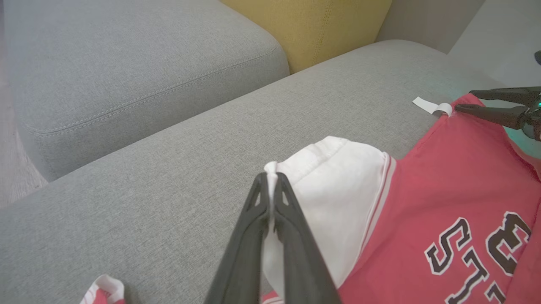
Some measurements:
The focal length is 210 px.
is point (450, 204) more distant from the lens than point (481, 32)
Yes or no?
No
Estimate the distance from the camera to point (496, 67). Measure in centimeters. A rough figure will do. Leave out the unit.
60
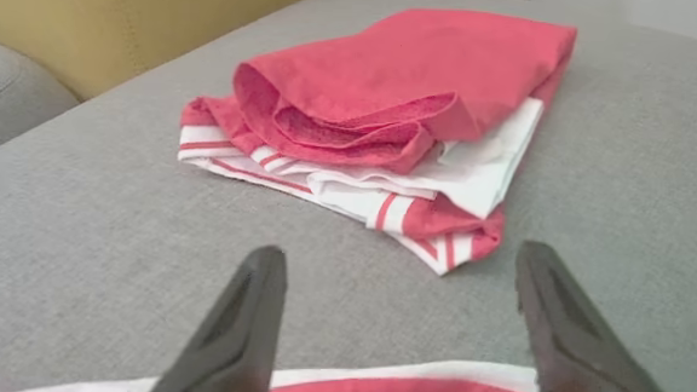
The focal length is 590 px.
Estimate the distance from the camera to point (650, 351). Measure in centimeters. A rough figure will do. Leave out the unit.
24
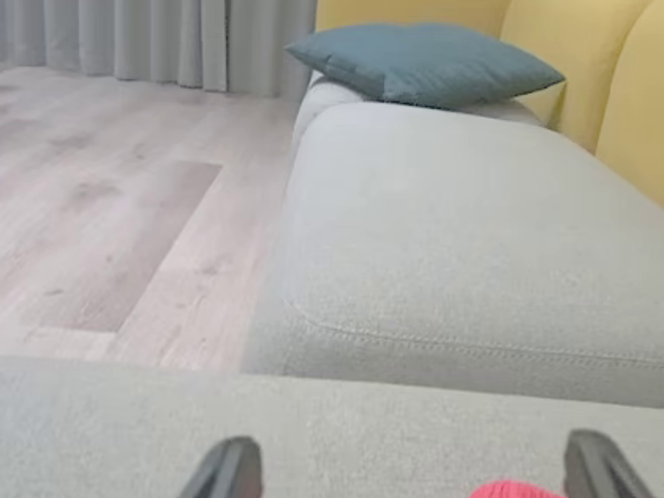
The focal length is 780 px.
Estimate the distance from the camera to point (487, 81). Measure in centimeters. A rough figure will do. Leave out the unit.
175
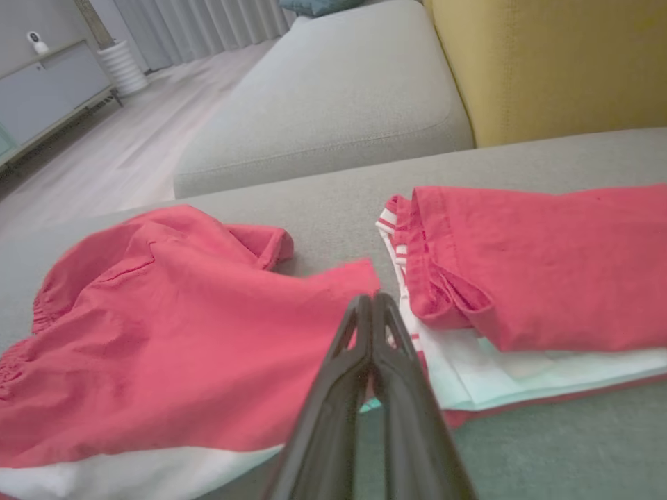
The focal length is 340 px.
Estimate the distance from the camera to point (165, 128). Measure in centimeters. A rough figure will do. Leave out the unit.
215
